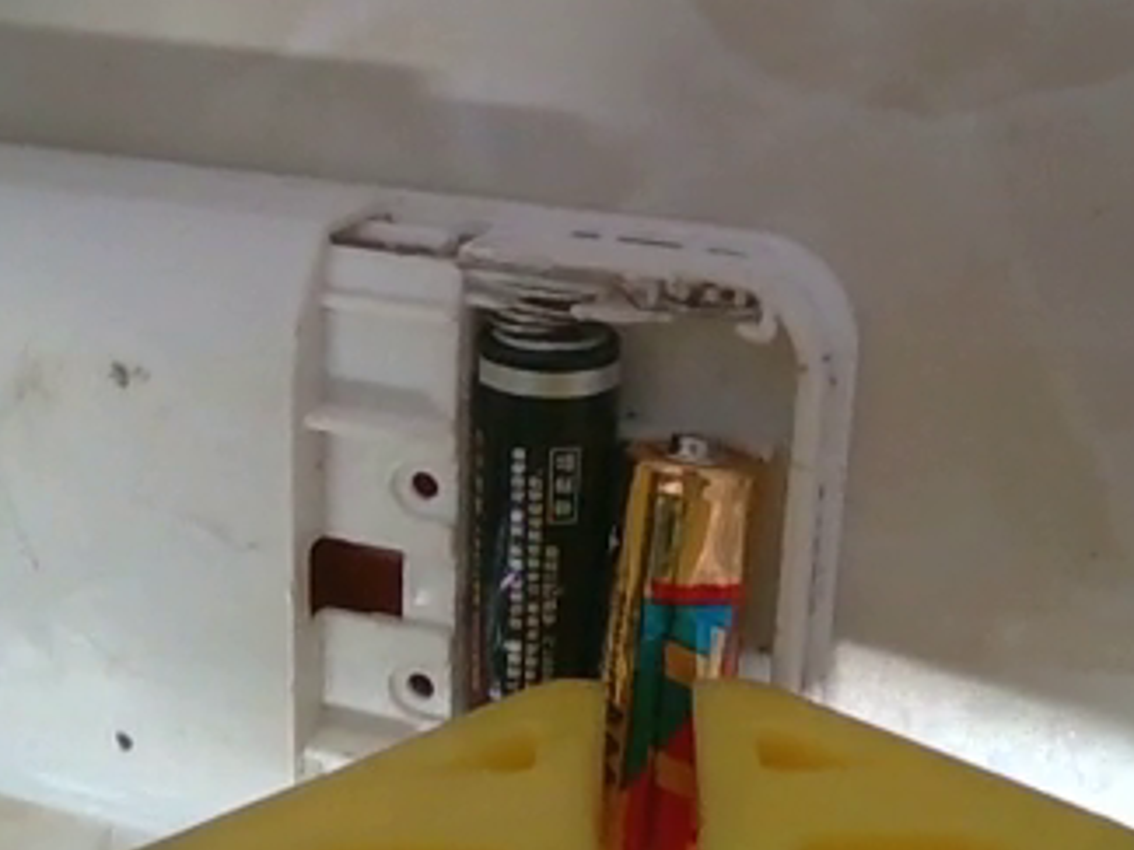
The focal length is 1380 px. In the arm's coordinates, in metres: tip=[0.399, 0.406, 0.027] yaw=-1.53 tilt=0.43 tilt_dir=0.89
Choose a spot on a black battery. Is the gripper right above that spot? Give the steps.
Black battery: at (544, 379)
Going straight down, the gripper lands at: (707, 655)
Gap right in the image ≈ -0.008 m
Gap up in the image ≈ 0.024 m
Image right, in the arm's axes = (cos(yaw), sin(yaw)) = (cos(-1.53), sin(-1.53)) = (0.041, -0.999)
Image up, in the arm's axes = (-sin(yaw), cos(yaw)) = (0.999, 0.041)
Move = gap right × image right + gap up × image up = -0.008 × (0.041, -0.999) + 0.024 × (0.999, 0.041) = (0.024, 0.009) m
Target = tip + move = (0.399, 0.406) + (0.024, 0.009) = (0.423, 0.415) m
Distance to move = √(0.024² + 0.009²) = 0.026 m
Lined up (within 0.02 m)? 0.026 ≥ 0.02, so no
